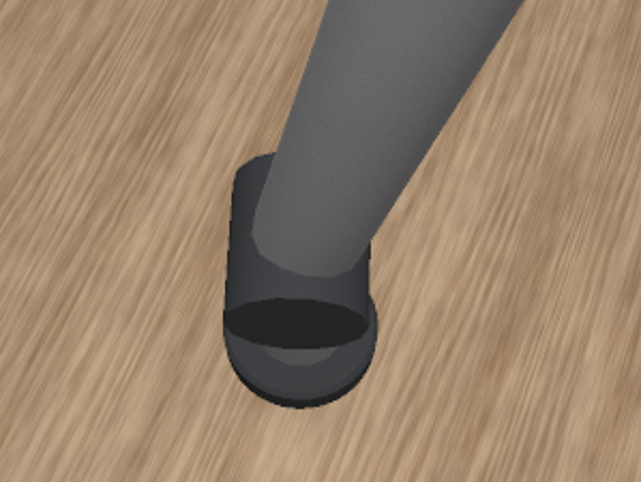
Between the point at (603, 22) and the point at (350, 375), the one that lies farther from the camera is the point at (603, 22).
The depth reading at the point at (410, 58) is 15.4 inches.
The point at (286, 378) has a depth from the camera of 29.4 inches.
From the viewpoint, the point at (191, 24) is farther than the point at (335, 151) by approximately 18.5 inches.
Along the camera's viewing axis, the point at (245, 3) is 37.2 inches out.
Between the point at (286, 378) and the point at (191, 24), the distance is 14.9 inches.
